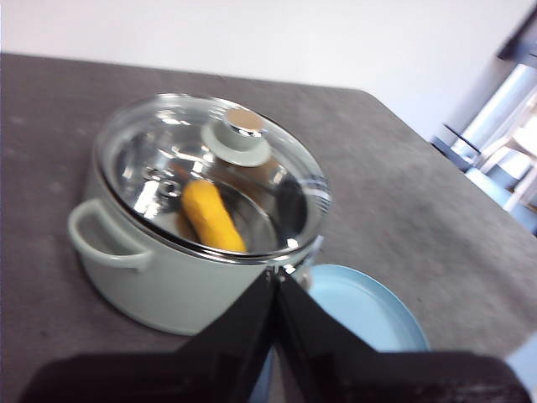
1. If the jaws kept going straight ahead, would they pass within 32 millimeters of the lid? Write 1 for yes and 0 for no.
0
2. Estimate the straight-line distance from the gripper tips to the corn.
Approx. 292 millimeters.
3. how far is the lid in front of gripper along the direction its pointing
Approx. 258 millimeters.
